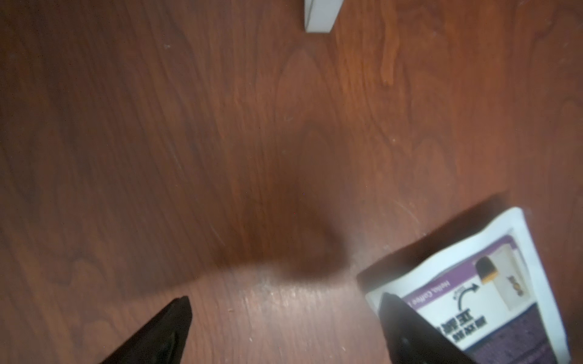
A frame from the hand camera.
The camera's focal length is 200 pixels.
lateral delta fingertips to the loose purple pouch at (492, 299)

Right by 123 millimetres.

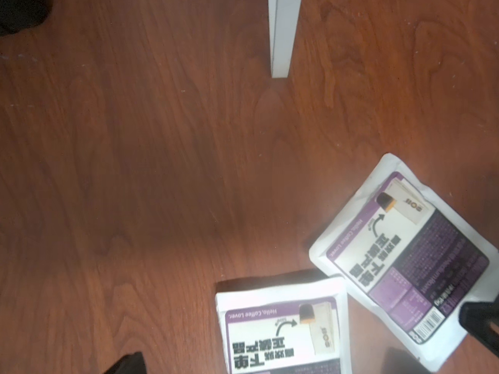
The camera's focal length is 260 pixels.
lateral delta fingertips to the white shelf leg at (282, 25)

Right by 8 millimetres.

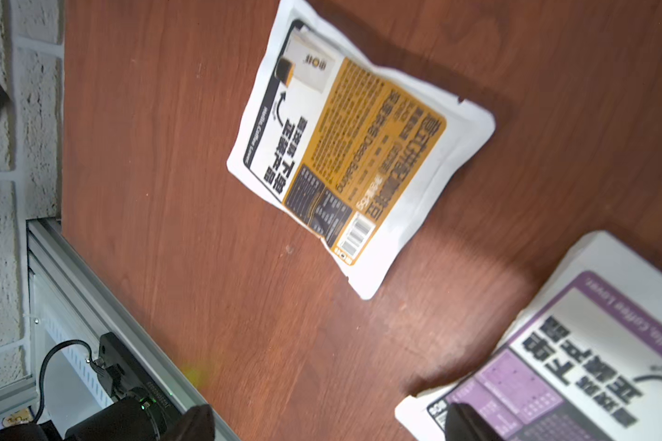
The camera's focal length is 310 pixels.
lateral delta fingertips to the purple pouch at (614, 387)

Right by 107 millimetres.

